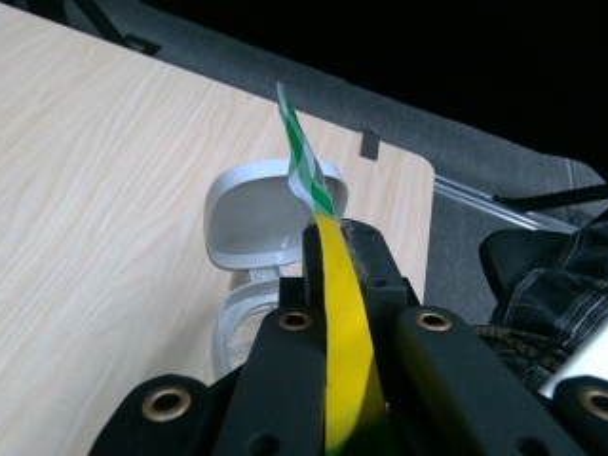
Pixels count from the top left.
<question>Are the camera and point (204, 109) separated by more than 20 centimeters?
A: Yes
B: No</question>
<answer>A</answer>
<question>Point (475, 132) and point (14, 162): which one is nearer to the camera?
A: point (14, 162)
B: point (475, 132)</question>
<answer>A</answer>
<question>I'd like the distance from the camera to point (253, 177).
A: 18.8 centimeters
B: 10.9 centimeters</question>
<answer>A</answer>
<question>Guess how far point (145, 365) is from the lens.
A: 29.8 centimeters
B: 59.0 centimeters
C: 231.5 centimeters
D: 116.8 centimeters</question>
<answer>A</answer>
